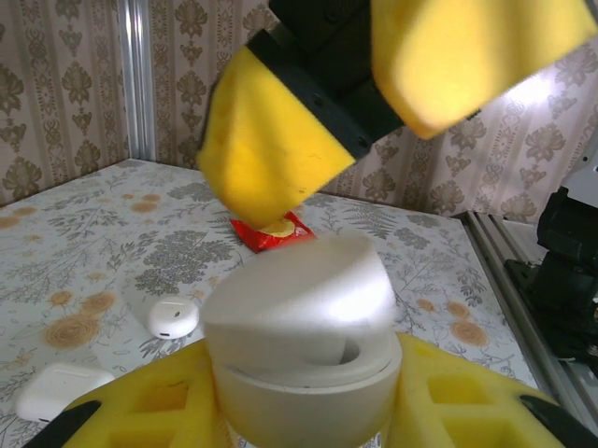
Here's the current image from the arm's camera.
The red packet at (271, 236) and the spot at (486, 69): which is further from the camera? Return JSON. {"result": "red packet at (271, 236)"}
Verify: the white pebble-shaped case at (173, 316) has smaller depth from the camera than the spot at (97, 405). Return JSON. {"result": false}
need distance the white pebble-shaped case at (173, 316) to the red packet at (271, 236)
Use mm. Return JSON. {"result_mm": 198}
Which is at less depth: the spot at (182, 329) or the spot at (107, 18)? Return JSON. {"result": "spot at (182, 329)"}
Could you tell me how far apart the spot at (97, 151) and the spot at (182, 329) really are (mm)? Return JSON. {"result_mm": 544}
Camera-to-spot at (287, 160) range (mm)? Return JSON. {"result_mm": 114}
